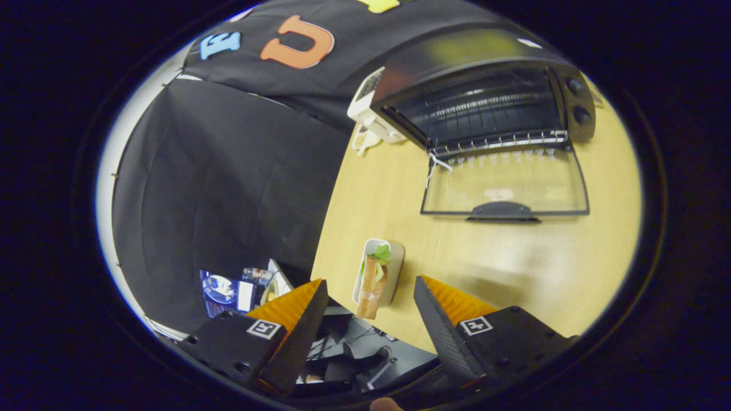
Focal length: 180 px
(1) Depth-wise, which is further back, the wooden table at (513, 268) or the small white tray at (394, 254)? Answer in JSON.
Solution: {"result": "small white tray"}
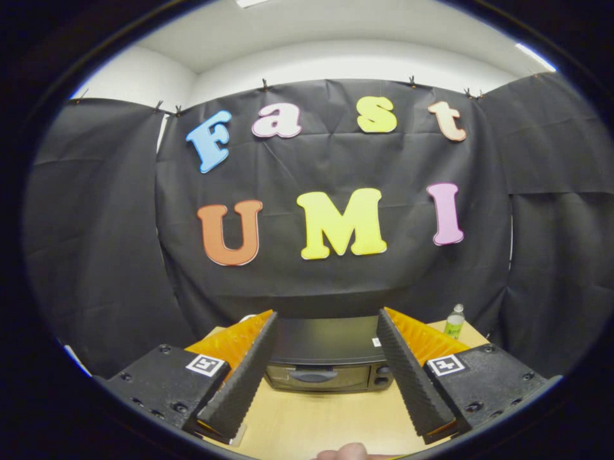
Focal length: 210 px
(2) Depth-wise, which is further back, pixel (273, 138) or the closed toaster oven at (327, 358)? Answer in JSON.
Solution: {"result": "pixel (273, 138)"}
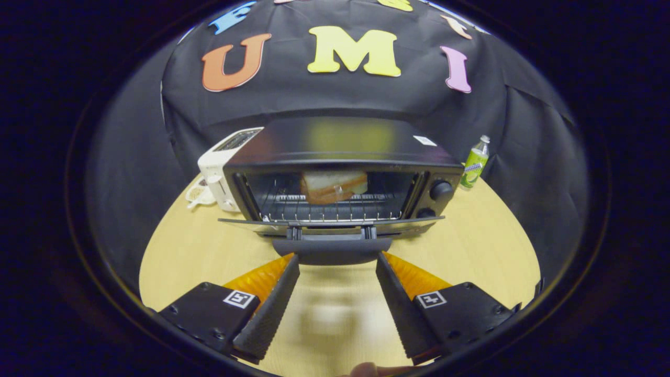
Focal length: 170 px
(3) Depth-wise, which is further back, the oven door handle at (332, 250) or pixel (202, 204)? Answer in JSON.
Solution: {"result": "pixel (202, 204)"}
